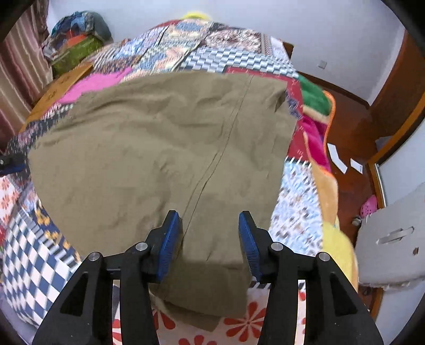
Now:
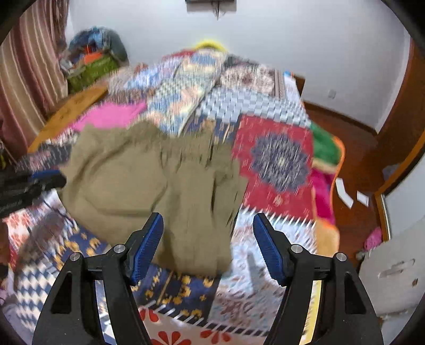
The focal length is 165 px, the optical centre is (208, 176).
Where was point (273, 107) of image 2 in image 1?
[259, 60]
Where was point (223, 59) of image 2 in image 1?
[209, 25]
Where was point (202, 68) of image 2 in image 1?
[188, 33]
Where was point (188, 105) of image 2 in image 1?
[173, 60]
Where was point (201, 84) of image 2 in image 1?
[186, 44]
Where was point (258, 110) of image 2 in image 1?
[243, 62]
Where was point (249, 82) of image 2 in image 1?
[234, 42]
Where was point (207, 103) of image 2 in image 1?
[192, 58]
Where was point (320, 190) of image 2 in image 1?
[313, 137]
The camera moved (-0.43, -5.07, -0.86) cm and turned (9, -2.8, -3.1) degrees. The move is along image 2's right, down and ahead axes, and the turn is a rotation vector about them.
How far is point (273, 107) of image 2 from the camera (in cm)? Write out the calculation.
In image 1: (259, 60)
Lens distortion: too large to triangulate
Depth by eye ≈ 33.8 cm
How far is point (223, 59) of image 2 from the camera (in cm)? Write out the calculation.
In image 1: (209, 25)
Lens distortion: too large to triangulate
Depth by eye ≈ 57.9 cm
